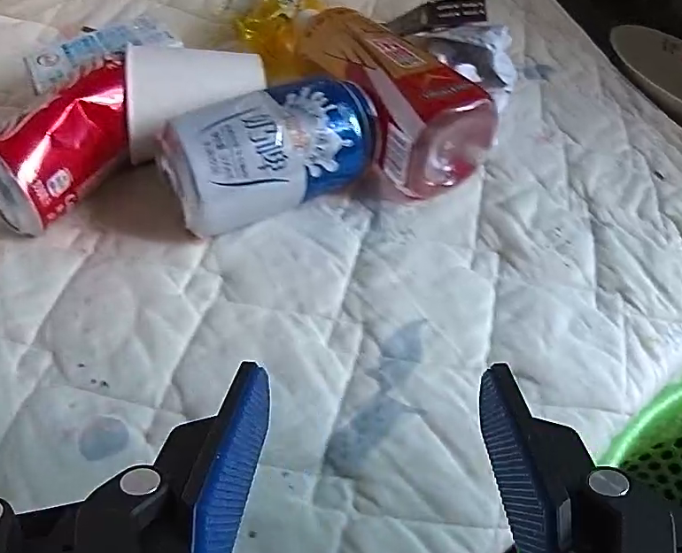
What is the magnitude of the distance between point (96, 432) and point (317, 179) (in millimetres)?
167

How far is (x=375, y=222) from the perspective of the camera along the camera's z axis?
0.310 m

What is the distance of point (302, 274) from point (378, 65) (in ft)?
0.420

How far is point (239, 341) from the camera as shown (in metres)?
0.254

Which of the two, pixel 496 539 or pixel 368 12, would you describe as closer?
pixel 496 539

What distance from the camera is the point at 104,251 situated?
0.913ft

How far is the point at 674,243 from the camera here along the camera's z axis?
0.321 metres

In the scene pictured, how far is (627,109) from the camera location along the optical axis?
41.4cm

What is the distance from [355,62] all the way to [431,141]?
72 mm

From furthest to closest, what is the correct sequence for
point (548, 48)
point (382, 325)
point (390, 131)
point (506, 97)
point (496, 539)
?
1. point (548, 48)
2. point (506, 97)
3. point (390, 131)
4. point (382, 325)
5. point (496, 539)

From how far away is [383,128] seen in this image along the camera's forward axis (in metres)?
0.292

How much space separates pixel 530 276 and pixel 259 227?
153mm

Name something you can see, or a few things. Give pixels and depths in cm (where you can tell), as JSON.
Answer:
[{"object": "white paper cup", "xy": [185, 82], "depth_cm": 29.2}, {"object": "white quilted mat", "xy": [281, 305], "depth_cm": 26.8}, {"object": "blue-and-white can", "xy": [274, 159], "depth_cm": 26.2}, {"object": "crushed red can", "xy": [50, 159], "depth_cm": 24.9}, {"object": "clear red-labelled bottle", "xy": [432, 119]}]

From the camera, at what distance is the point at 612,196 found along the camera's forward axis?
1.121 ft

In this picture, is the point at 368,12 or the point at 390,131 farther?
the point at 368,12

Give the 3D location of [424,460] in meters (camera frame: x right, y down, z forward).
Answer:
(0.035, 0.080, 0.226)

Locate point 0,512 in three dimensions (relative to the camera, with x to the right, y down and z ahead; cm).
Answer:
(-5.5, 3.9, 6.9)

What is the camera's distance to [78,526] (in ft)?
0.225
